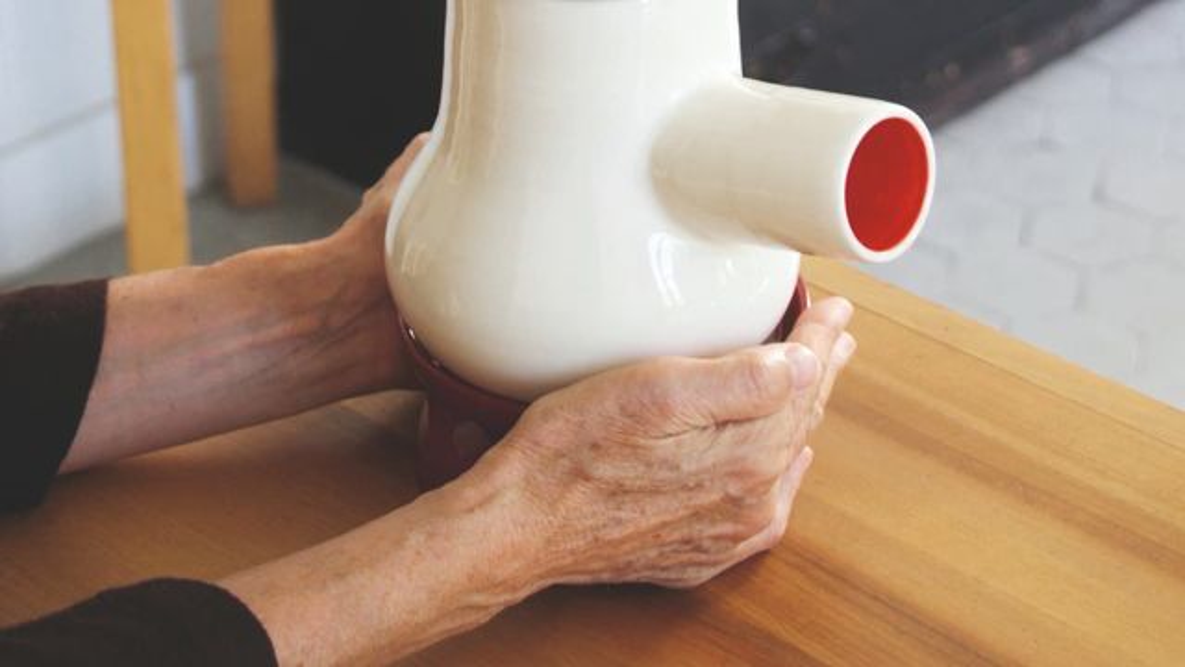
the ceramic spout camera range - 103.3 cm.
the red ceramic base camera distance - 115.7 cm.
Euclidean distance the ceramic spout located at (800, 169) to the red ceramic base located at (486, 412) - 20.8 cm.
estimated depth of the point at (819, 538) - 121.2 cm.
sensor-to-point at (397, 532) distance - 110.3 cm.
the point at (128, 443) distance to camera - 123.0 cm.
